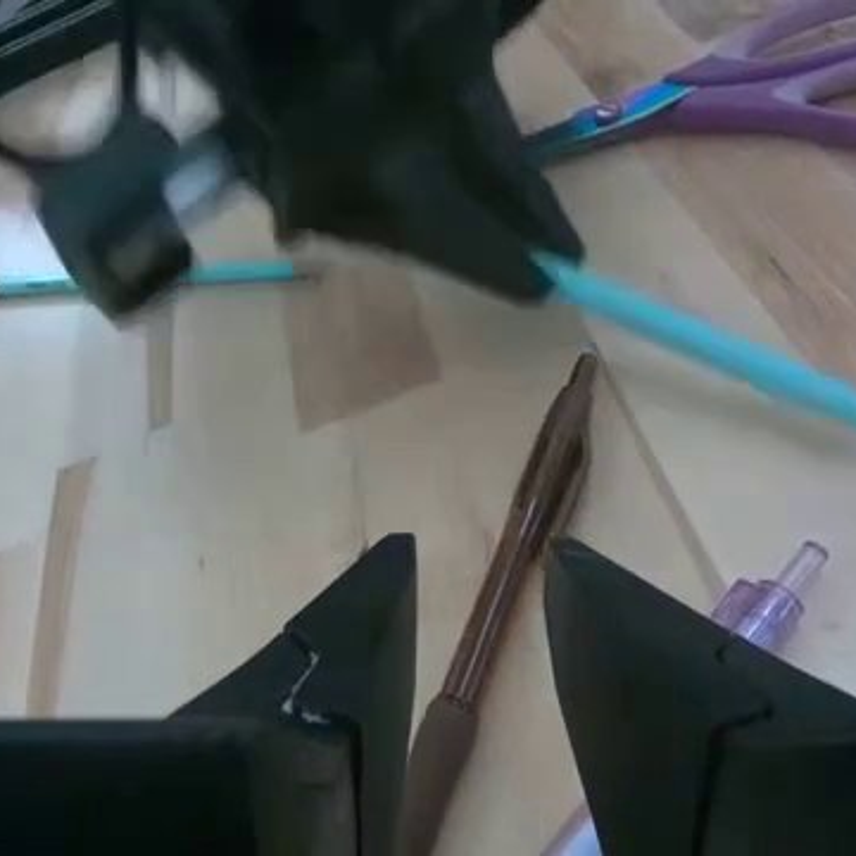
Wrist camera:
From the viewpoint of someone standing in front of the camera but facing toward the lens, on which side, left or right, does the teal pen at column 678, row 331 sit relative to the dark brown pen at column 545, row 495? Left
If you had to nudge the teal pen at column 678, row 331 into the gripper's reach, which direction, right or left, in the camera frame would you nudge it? Left
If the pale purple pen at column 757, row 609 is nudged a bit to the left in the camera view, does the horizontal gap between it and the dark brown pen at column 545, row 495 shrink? Yes
